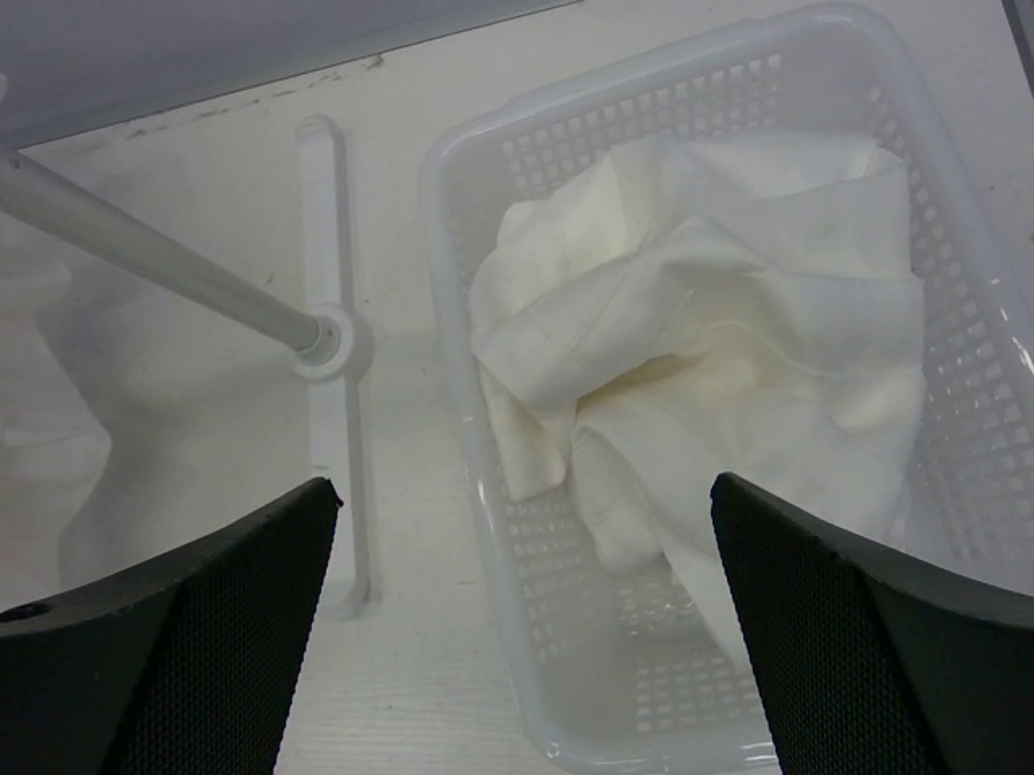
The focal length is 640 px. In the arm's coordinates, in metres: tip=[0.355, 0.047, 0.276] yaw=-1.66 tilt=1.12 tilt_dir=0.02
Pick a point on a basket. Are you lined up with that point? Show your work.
Basket: at (614, 129)
Where the gripper would land if lowered vertically: (612, 514)
Error right in the image ≈ 0.009 m
Error up in the image ≈ 0.222 m
Image right, in the arm's axes = (cos(yaw), sin(yaw)) = (cos(-1.66), sin(-1.66)) = (-0.089, -0.996)
Image up, in the arm's axes = (-sin(yaw), cos(yaw)) = (0.996, -0.089)
Move = error right * image right + error up * image up = 0.009 * (-0.089, -0.996) + 0.222 * (0.996, -0.089) = (0.220, -0.029) m
New position = tip + move = (0.355, 0.047) + (0.220, -0.029) = (0.575, 0.018) m
Length of the move = sqrt(0.220^2 + (-0.029)^2) = 0.222 m
Lined up (within 0.02 m)? 0.222 >= 0.02, so no
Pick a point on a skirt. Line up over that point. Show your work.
Skirt: at (711, 307)
Where the gripper would land if lowered vertically: (612, 514)
Error right in the image ≈ 0.054 m
Error up in the image ≈ 0.090 m
Image right, in the arm's axes = (cos(yaw), sin(yaw)) = (cos(-1.66), sin(-1.66)) = (-0.089, -0.996)
Image up, in the arm's axes = (-sin(yaw), cos(yaw)) = (0.996, -0.089)
Move = error right * image right + error up * image up = 0.054 * (-0.089, -0.996) + 0.090 * (0.996, -0.089) = (0.085, -0.062) m
New position = tip + move = (0.355, 0.047) + (0.085, -0.062) = (0.440, -0.015) m
Length of the move = sqrt(0.085^2 + (-0.062)^2) = 0.105 m
Lined up before the move (within 0.02 m)? 0.105 >= 0.02, so no
